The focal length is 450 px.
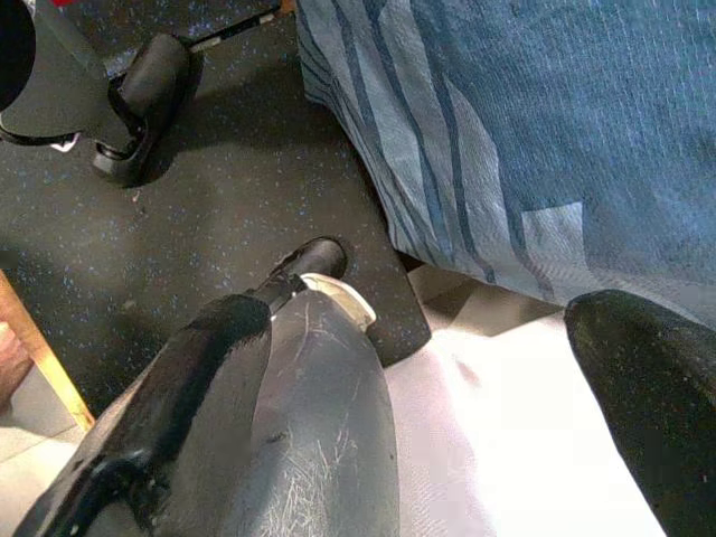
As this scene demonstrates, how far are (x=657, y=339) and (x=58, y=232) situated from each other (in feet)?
2.32

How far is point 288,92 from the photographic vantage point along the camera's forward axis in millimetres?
594

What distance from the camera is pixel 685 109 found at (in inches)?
5.46

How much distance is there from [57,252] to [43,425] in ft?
1.27

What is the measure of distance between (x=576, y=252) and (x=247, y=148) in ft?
1.60

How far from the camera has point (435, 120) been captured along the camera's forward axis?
10.61 inches

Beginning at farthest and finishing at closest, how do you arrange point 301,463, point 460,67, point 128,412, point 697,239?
1. point 460,67
2. point 697,239
3. point 301,463
4. point 128,412

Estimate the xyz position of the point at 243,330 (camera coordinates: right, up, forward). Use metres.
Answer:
(-0.021, -0.012, 0.081)

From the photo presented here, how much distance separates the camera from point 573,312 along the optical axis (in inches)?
3.84

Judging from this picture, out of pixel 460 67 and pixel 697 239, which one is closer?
pixel 697 239

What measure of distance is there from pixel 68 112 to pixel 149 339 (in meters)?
0.37

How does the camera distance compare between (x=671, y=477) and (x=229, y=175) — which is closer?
(x=671, y=477)

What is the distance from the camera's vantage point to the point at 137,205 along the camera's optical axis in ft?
2.00

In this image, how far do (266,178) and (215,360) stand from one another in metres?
0.57

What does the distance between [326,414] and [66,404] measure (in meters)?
0.71

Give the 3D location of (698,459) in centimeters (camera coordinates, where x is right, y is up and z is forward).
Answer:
(4.9, -2.8, 6.5)

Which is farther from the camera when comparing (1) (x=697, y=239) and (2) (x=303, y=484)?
(1) (x=697, y=239)

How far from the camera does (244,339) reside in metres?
0.08

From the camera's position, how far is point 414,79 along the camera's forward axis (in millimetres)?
261

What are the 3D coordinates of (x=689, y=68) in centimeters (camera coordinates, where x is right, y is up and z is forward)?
(9.7, 5.7, 13.2)

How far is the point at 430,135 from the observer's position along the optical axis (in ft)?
0.95

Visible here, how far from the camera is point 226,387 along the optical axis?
72 mm

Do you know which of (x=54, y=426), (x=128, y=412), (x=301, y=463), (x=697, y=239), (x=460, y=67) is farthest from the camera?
(x=54, y=426)
